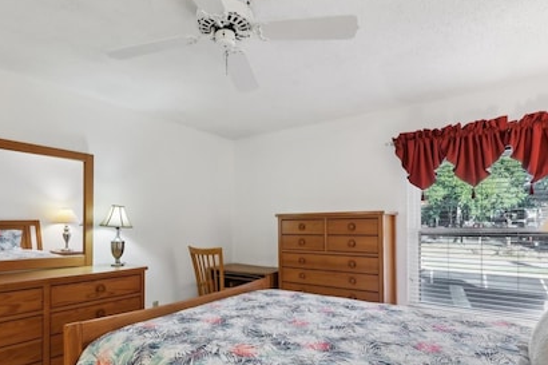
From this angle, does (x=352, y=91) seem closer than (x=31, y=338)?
No

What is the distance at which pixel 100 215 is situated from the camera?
3.09 metres

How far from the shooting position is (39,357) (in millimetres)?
2105

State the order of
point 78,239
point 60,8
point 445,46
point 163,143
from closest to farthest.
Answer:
1. point 60,8
2. point 445,46
3. point 78,239
4. point 163,143

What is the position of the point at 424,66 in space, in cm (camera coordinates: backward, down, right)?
(-266, -78, 102)

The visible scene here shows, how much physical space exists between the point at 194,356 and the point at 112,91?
248 cm

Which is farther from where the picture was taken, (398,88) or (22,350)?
(398,88)

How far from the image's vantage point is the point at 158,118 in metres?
3.70

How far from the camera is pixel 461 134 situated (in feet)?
10.3

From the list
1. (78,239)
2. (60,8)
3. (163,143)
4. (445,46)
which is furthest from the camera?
(163,143)

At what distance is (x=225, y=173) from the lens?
14.8 feet

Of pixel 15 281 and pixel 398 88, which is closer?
pixel 15 281

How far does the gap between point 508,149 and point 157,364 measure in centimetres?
311

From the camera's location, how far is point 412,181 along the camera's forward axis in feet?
10.8

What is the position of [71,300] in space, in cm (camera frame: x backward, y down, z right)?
(-232, 81, -140)

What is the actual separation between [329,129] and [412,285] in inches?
69.4

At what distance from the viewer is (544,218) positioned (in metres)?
2.98

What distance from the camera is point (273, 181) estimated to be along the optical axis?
4266 mm

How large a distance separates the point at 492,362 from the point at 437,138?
2.33m

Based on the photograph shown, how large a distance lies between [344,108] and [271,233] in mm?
1590

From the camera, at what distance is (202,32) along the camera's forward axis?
181cm

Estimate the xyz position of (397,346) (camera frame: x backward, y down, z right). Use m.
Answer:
(-1.36, 0.64, 0.47)

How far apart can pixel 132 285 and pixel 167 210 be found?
1119 mm
